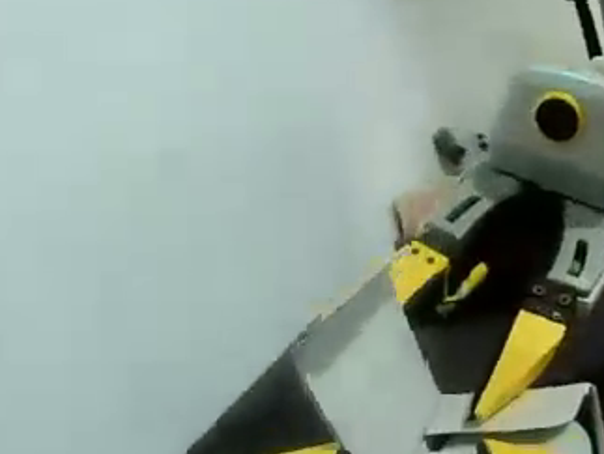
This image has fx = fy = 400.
The spot at x=588, y=365 appears at a camera distance of thirty-four centimetres.
Between the spot at x=423, y=339 and the spot at x=253, y=438, the distance is twenty-nine centimetres.
Measured from the camera, the spot at x=253, y=438 is forty-five centimetres away.
As far as I can tell, the spot at x=423, y=339 is fifty-six centimetres from the camera.
Subtracting the depth of the spot at x=81, y=204 from that of the spot at x=472, y=159 gives one hundred seventy-one centimetres.
The estimated distance from the spot at x=588, y=365 to the spot at x=472, y=159 is two hundred three centimetres.
The distance from the camera to the spot at x=330, y=255 minus the distance to the spot at x=240, y=94 comes out to eighteen centimetres.
